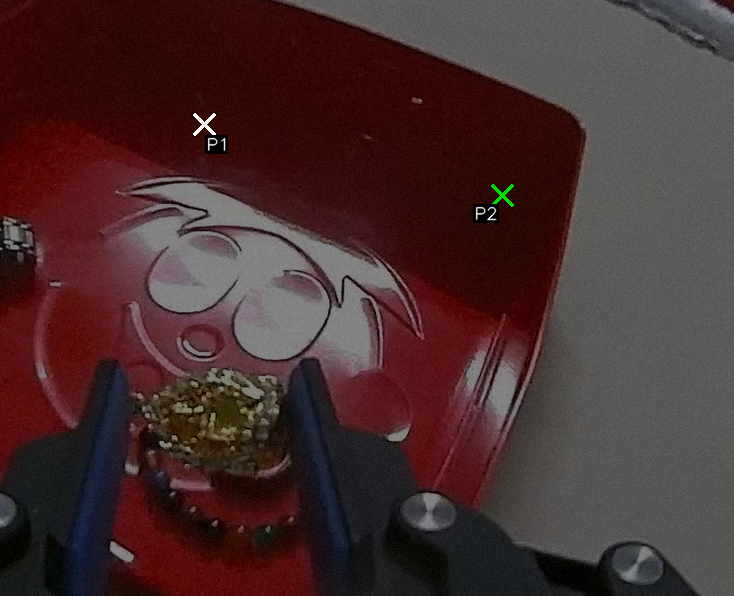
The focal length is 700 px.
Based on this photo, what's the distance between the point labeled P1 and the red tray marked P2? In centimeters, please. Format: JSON {"answer_cm": 14.2}
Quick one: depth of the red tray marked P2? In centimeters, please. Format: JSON {"answer_cm": 29.5}
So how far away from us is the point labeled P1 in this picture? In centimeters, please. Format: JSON {"answer_cm": 31.8}
